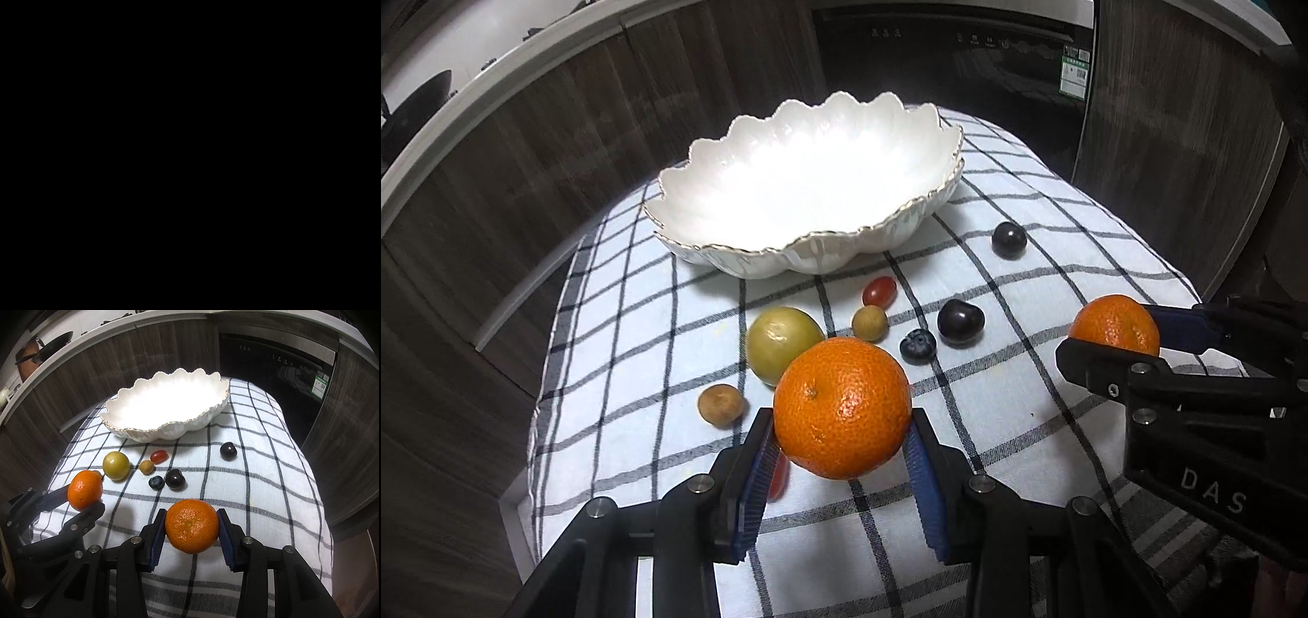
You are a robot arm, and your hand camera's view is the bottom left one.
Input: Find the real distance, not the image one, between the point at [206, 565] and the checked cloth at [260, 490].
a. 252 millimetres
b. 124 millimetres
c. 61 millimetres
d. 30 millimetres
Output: b
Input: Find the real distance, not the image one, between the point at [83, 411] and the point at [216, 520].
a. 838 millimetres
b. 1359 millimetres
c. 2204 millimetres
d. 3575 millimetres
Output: a
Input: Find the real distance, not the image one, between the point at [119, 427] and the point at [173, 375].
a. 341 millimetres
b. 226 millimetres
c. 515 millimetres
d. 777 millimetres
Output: b
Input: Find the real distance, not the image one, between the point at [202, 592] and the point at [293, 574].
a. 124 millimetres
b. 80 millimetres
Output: a
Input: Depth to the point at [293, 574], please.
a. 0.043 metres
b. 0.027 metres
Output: a
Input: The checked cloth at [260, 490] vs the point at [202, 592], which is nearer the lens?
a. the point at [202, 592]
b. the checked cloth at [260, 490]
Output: a
